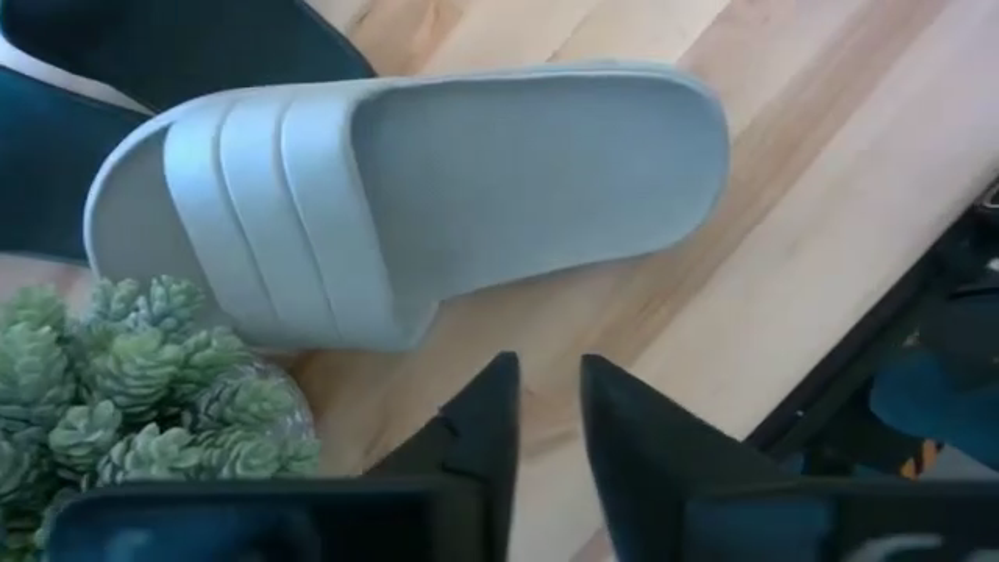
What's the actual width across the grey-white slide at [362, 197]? 3.7in.
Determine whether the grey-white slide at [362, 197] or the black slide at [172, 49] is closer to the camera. The grey-white slide.
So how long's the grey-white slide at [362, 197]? 9.7in.
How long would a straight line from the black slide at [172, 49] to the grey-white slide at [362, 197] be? 5.3in.
